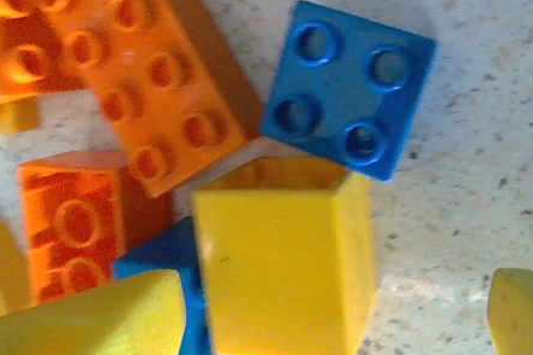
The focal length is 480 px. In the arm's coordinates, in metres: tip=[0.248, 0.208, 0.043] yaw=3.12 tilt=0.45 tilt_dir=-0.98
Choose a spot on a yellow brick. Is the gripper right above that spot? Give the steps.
Yellow brick: at (284, 225)
Where the gripper would land: (337, 290)
Offset right in the image ≈ -0.011 m
Offset up in the image ≈ 0.013 m
Image right, in the arm's axes = (cos(yaw), sin(yaw)) = (cos(3.12), sin(3.12)) = (-1.000, 0.022)
Image up, in the arm's axes = (-sin(yaw), cos(yaw)) = (-0.022, -1.000)
Move = offset right * image right + offset up * image up = -0.011 * (-1.000, 0.022) + 0.013 * (-0.022, -1.000) = (0.011, -0.013) m
Goal = tip + move = (0.248, 0.208) + (0.011, -0.013) = (0.259, 0.195) m
Distance to move = sqrt(0.011^2 + (-0.013)^2) = 0.017 m
Lined up (within 0.02 m)? 0.017 < 0.02, so yes
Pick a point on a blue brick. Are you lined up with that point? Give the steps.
Blue brick: at (352, 74)
Where the gripper would land: (337, 290)
Offset right in the image ≈ 0.001 m
Offset up in the image ≈ 0.042 m
Image right, in the arm's axes = (cos(yaw), sin(yaw)) = (cos(3.12), sin(3.12)) = (-1.000, 0.022)
Image up, in the arm's axes = (-sin(yaw), cos(yaw)) = (-0.022, -1.000)
Move = offset right * image right + offset up * image up = 0.001 * (-1.000, 0.022) + 0.042 * (-0.022, -1.000) = (-0.002, -0.042) m
Goal = tip + move = (0.248, 0.208) + (-0.002, -0.042) = (0.246, 0.166) m
Distance to move = sqrt((-0.002)^2 + (-0.042)^2) = 0.042 m
Lined up (within 0.02 m)? 0.042 >= 0.02, so no
